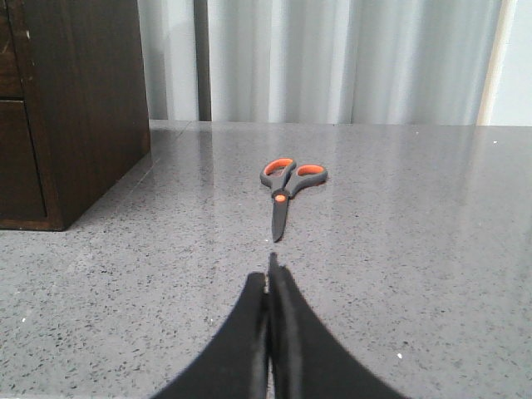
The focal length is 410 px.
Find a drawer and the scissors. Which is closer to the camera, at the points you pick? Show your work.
Drawer: at (21, 195), depth ≈ 33.9 cm
Scissors: at (285, 182), depth ≈ 46.5 cm
Compare the depths: 33.9 < 46.5
Closer: drawer
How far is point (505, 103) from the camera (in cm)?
73.2
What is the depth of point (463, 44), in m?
0.70
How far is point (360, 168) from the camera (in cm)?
53.3
